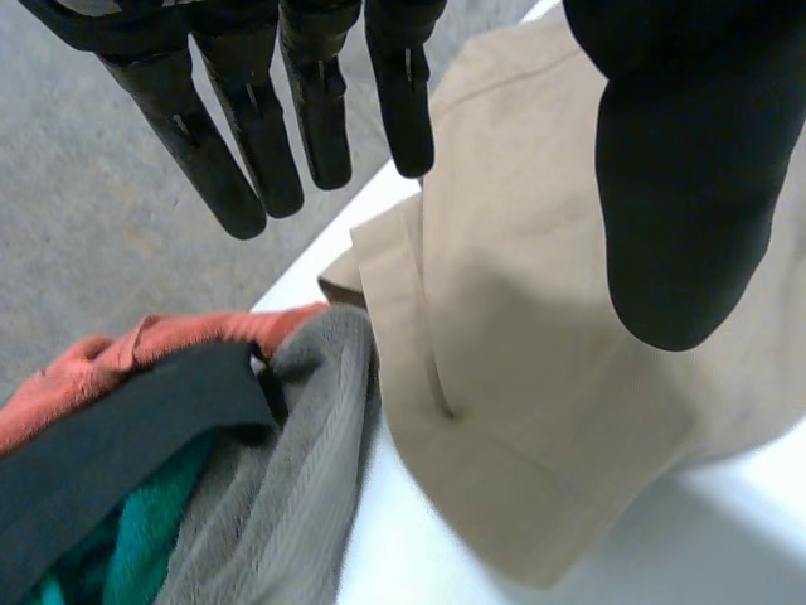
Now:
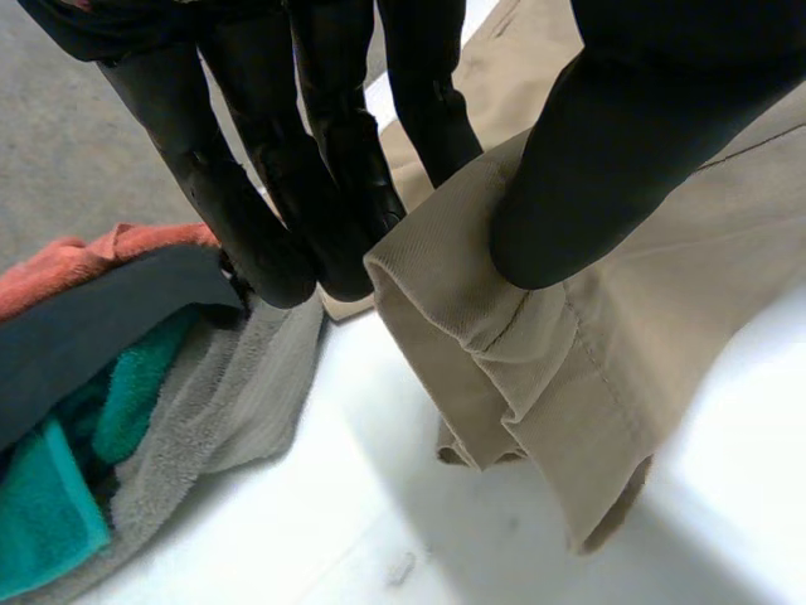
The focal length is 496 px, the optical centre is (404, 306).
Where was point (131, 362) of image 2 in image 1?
[141, 503]
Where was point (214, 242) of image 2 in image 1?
[242, 333]
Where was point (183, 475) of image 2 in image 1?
out of view
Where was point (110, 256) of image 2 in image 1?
[127, 364]
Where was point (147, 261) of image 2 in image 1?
[166, 369]
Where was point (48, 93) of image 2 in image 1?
[81, 184]
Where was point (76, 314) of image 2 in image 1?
[80, 446]
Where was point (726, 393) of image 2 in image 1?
out of view
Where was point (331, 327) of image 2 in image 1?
[377, 436]
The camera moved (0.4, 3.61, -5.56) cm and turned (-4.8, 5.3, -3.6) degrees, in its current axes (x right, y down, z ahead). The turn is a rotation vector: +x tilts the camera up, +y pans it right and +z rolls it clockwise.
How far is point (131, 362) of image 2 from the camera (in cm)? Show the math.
Match in image 1: (141, 503)
Lens distortion: small
Without the rotation = (141, 503) rotated by (4.8, -5.3, 3.6) degrees = (77, 447)
Parallax in y = 447 - 362 = 85 px
Pixels from centre = 447 - 306 = 141 px
Depth = (focal length * move down - pixels from centre * move ahead) / parallax = (496 * 3.61 - 141 * (-5.56)) / 85 = (1790.56 - (-783.96)) / 85 = 2574.52 / 85 = 30.3 cm
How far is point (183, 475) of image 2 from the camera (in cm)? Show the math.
Match in image 1: out of view, so can't triangulate
Estimated depth ~ 28.1 cm
